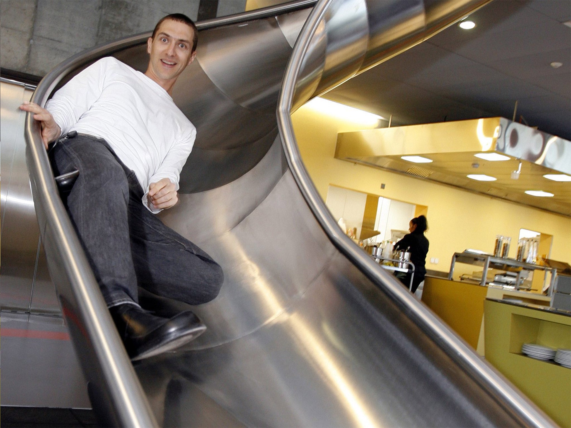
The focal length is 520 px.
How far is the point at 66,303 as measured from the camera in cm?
110

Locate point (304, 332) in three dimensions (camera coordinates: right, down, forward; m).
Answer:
(0.07, 0.42, 1.82)

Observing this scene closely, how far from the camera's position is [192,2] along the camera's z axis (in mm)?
3680

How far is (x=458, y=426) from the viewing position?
1.37 m

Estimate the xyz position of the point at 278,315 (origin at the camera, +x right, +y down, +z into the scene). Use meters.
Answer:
(-0.02, 0.38, 1.96)

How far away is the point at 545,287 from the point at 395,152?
10.0 ft

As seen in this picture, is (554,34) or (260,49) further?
(554,34)

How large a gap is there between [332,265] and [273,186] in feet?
2.14

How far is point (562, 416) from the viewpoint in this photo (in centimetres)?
278

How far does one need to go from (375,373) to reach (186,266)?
28.4 inches

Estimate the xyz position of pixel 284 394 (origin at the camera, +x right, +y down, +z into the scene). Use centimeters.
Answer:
(0, 56, 159)

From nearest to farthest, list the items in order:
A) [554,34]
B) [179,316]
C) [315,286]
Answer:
[179,316]
[315,286]
[554,34]

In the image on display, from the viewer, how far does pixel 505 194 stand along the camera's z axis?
8742mm

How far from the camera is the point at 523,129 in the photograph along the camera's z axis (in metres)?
5.48

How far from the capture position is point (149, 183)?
71.4 inches

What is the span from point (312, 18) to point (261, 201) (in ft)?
2.87

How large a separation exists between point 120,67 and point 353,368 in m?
1.34

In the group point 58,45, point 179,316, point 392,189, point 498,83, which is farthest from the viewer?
point 392,189

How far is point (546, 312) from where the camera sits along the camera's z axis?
10.1 feet

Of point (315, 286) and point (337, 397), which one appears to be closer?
point (337, 397)

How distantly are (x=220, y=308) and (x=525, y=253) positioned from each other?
19.9ft

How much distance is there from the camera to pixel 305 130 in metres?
7.27

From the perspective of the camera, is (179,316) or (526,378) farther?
(526,378)
